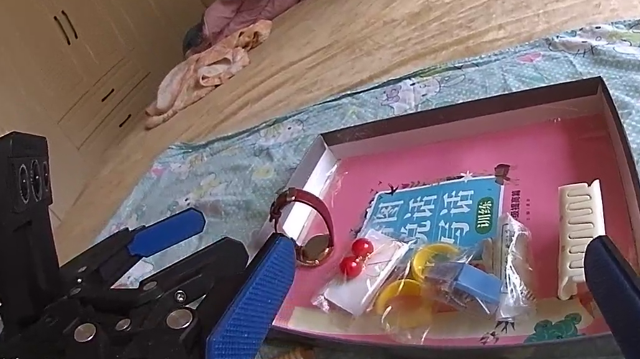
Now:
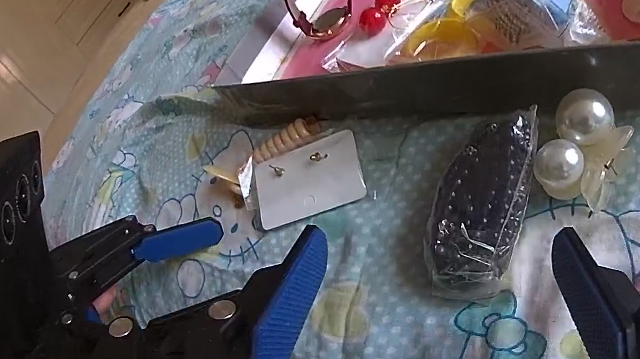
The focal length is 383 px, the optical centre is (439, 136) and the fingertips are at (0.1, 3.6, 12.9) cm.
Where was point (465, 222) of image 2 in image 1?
out of view
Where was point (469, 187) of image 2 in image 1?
out of view
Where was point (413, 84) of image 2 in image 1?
[382, 349]
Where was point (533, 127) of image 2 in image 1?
out of view
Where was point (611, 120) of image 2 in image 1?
out of view
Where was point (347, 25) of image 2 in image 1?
[331, 256]
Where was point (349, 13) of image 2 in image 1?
[332, 245]
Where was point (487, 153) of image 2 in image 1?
out of view
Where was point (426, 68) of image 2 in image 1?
[390, 346]
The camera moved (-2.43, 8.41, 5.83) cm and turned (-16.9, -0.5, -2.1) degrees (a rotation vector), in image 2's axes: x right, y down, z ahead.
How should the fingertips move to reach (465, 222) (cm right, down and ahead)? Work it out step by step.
Match in image 1: out of view, so can't triangulate
Depth ≈ 14.0 cm
Right of the camera = (x − centre x) × depth ÷ focal length = (465 − 439) × 14.0 ÷ 383 = 1.0 cm
Down from the camera = (y − centre y) × depth ÷ focal length = (222 − 136) × 14.0 ÷ 383 = 3.1 cm
Offset = (right, down, depth) − fingertips = (1.0, 3.1, 14.0) − (0.1, 3.6, 12.9) = (0.9, -0.5, 1.1) cm
Between the fingers? maybe
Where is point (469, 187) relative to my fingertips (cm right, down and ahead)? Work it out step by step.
Match in image 1: out of view, so can't triangulate
Depth ≈ 14.6 cm
Right of the camera = (x − centre x) × depth ÷ focal length = (469 − 439) × 14.6 ÷ 383 = 1.1 cm
Down from the camera = (y − centre y) × depth ÷ focal length = (187 − 136) × 14.6 ÷ 383 = 1.9 cm
Offset = (right, down, depth) − fingertips = (1.1, 1.9, 14.6) − (0.1, 3.6, 12.9) = (1.0, -1.7, 1.7) cm
Between the fingers? no
